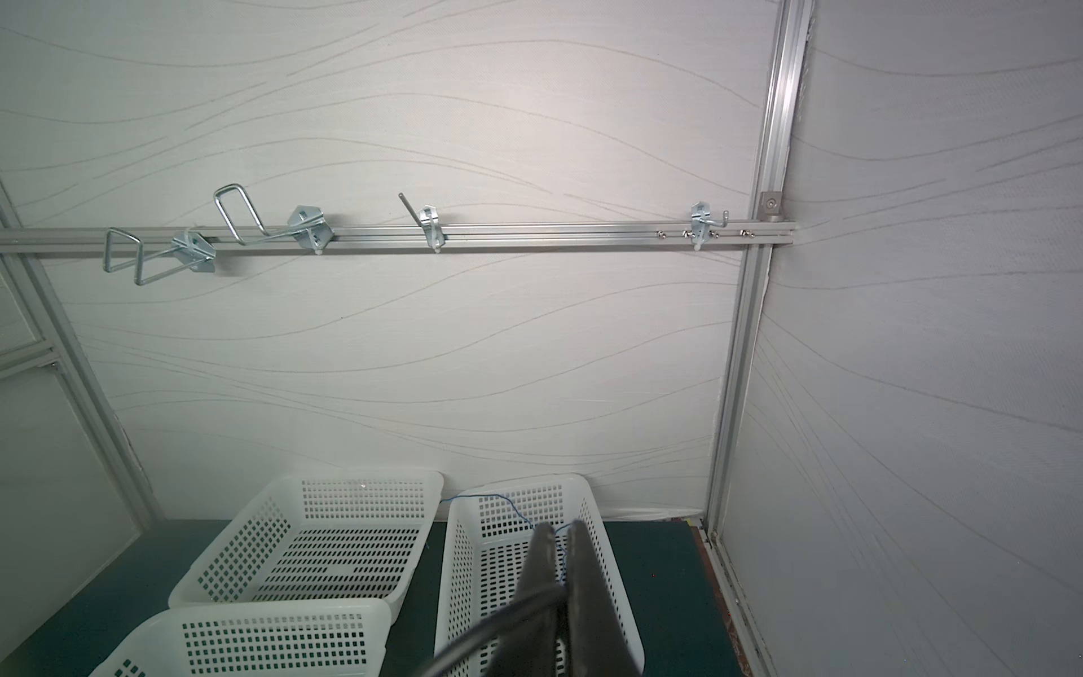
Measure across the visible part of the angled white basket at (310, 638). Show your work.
Real size ~ 34.4 cm
Edge pixels: (126, 637), (386, 637)
Apparent size = 386 - 126 = 260 px
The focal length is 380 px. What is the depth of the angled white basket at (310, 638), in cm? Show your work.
Distance from the camera = focal length * real size / apparent size = 380 * 34.4 / 260 = 50.3 cm
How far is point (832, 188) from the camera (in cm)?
47.2
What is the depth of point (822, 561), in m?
0.488
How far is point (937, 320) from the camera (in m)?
0.339
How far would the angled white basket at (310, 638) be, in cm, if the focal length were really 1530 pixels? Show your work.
Distance from the camera = focal length * real size / apparent size = 1530 * 34.4 / 260 = 202.4 cm
